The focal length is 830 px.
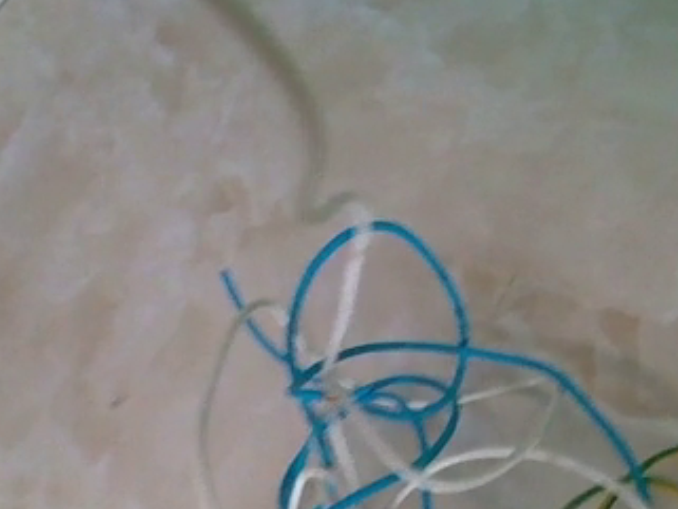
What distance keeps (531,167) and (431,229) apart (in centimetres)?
2.9

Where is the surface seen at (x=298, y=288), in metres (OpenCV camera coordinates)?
(-0.010, 0.009, 0.218)

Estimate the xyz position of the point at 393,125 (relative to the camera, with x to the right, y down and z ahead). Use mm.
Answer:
(16, -36, 237)

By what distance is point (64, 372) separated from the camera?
0.259 m

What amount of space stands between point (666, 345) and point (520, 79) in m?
0.087

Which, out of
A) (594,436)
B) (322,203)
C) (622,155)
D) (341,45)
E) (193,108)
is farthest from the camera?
(193,108)

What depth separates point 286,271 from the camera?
0.231 metres

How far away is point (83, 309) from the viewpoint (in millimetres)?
268

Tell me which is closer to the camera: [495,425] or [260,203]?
[495,425]

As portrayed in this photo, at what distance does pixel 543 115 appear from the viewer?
8.34 inches

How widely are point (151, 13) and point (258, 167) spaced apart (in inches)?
4.36

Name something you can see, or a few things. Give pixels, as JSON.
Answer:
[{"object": "blue strand", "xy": [389, 349]}]

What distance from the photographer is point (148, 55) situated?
12.56 inches

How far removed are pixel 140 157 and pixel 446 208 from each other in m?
0.125

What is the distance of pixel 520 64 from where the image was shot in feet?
0.736

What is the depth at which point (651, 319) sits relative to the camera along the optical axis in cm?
17.1

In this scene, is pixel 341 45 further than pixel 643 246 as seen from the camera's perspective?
Yes

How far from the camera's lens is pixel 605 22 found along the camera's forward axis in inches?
8.53
